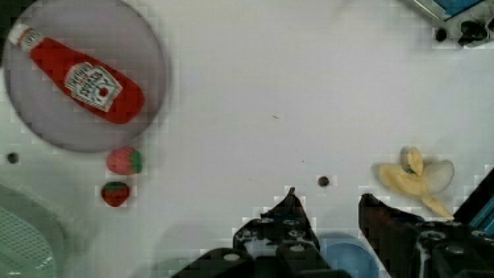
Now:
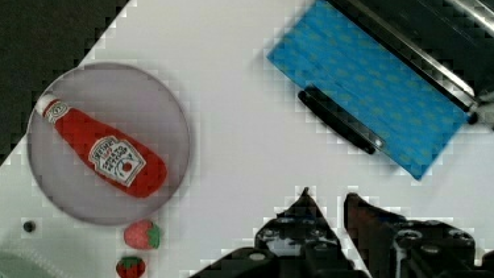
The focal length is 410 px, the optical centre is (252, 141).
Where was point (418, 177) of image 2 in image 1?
hidden
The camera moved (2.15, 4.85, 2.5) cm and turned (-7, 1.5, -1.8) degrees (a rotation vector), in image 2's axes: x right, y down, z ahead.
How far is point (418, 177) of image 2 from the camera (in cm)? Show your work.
In image 1: hidden, so can't triangulate
Depth by eye ≈ 52.4 cm
